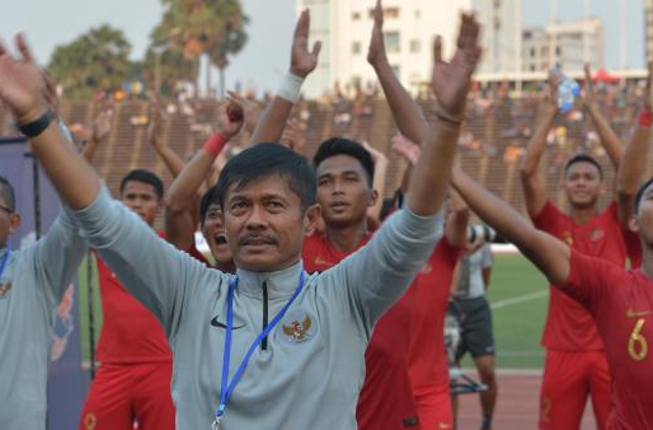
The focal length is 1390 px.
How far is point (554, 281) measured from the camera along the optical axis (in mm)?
5400

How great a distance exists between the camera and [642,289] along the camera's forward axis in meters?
5.44

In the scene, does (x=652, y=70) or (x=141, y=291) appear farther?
(x=652, y=70)

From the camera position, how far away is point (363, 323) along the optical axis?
373 cm

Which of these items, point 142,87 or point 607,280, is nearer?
point 607,280

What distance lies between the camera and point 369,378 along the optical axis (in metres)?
5.60

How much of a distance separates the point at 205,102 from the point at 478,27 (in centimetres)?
5309

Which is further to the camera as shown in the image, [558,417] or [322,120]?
[322,120]

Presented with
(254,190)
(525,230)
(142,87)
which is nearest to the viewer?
(254,190)

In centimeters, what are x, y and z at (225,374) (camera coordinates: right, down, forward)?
(-26, 41, 357)

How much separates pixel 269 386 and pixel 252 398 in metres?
0.06

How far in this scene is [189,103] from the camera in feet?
183

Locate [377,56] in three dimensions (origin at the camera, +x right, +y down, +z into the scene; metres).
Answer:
(0.19, -0.58, 5.05)

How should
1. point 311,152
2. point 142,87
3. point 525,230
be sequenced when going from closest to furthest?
point 525,230 < point 311,152 < point 142,87

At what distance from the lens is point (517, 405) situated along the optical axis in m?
13.8

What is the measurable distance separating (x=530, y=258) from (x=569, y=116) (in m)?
47.3

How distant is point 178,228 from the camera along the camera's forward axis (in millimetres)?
6394

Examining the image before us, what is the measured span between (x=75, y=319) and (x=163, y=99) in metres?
54.0

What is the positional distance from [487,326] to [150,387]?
4619mm

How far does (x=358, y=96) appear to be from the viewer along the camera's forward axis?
5501 cm

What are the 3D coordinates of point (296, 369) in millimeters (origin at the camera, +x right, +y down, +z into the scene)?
(-77, 397, 3569)

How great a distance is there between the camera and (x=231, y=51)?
7622cm

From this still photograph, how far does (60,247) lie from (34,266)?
0.16 m
